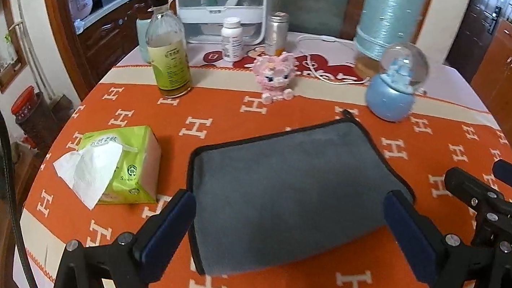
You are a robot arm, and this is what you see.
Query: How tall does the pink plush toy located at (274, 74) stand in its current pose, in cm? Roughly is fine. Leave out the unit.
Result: 8
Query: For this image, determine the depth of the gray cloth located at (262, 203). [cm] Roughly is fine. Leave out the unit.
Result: 27
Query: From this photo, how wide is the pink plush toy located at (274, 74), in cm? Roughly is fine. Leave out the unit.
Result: 7
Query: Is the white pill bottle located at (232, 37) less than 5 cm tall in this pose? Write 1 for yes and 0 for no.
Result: 0
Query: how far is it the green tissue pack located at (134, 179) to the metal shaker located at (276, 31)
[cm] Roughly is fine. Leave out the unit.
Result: 41
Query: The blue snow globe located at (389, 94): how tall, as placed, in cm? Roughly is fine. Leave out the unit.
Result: 14
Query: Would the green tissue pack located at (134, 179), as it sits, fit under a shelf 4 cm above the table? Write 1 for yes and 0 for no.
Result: 0
